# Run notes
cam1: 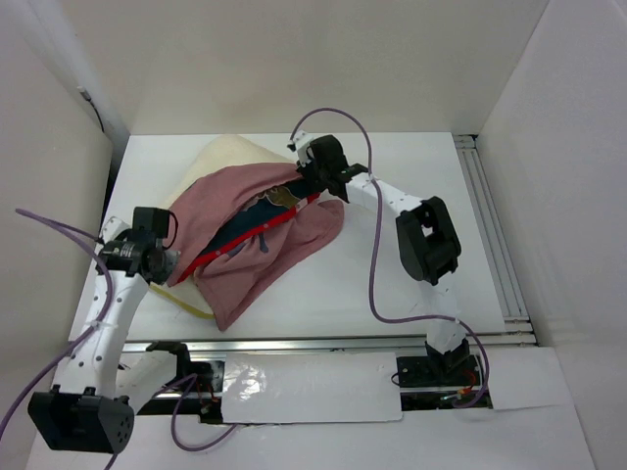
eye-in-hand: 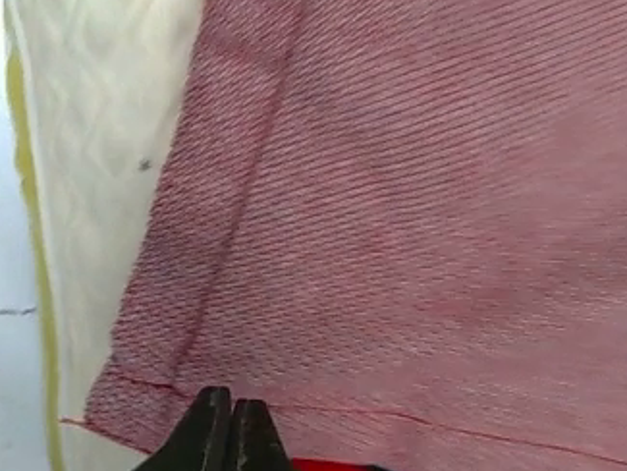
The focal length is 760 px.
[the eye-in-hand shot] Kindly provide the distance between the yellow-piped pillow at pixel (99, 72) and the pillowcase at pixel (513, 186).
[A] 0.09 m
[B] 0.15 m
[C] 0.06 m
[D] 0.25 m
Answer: A
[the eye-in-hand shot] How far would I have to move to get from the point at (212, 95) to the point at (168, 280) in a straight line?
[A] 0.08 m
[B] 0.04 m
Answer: B
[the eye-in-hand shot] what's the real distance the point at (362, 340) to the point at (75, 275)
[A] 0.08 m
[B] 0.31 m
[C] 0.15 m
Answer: A
